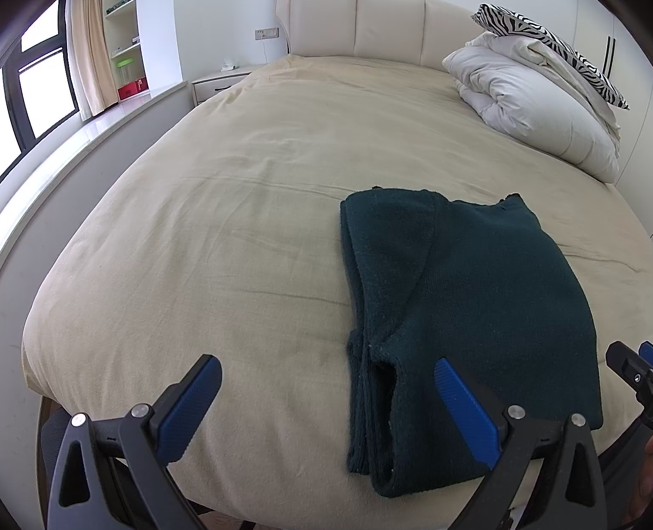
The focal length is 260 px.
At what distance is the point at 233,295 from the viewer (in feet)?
0.627

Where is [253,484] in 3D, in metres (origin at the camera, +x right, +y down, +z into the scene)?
(-0.045, 0.131, 0.109)

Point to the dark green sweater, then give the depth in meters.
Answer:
(475, 283), 0.178 meters

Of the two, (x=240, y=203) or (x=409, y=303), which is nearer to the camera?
(x=409, y=303)

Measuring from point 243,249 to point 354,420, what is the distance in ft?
0.536

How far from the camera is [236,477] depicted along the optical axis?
111 mm

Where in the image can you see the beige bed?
(225, 224)

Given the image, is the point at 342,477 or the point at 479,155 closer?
the point at 342,477

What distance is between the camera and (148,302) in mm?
182

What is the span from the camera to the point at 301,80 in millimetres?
667

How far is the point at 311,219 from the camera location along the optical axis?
24.6 centimetres

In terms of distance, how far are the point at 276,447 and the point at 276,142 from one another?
37.6cm

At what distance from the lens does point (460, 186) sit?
0.312m

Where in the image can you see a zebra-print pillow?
[551, 42]

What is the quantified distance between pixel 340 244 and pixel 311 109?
38.8 centimetres

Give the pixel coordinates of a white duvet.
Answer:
(534,106)

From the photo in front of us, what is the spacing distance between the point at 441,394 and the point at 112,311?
0.842ft

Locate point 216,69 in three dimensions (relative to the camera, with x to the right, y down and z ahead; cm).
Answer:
(-81.7, -148.6, 141.0)

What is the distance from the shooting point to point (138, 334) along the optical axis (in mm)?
163

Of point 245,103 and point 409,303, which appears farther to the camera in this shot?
point 245,103

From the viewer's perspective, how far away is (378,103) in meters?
0.524
